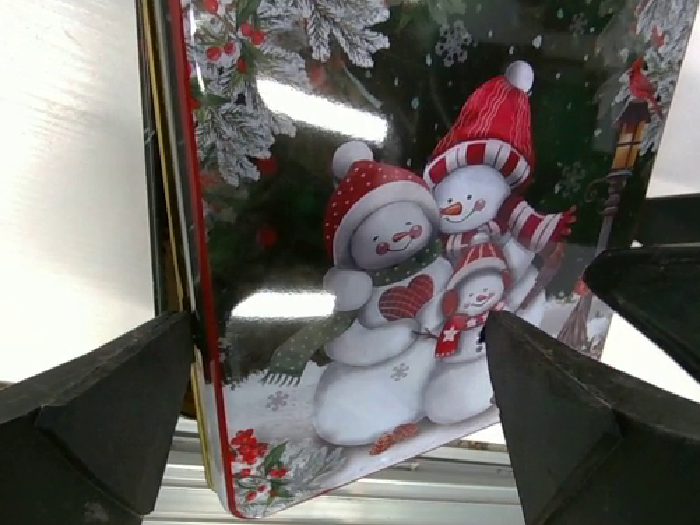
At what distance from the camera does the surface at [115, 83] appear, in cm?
About 18.6cm.
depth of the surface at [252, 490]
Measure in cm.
About 16.3cm.
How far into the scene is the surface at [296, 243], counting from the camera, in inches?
About 5.3in.
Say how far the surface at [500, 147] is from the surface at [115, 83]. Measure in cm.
About 13.0cm.
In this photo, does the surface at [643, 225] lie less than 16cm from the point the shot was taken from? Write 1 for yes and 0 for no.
0
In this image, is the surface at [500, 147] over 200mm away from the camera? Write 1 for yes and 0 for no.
0
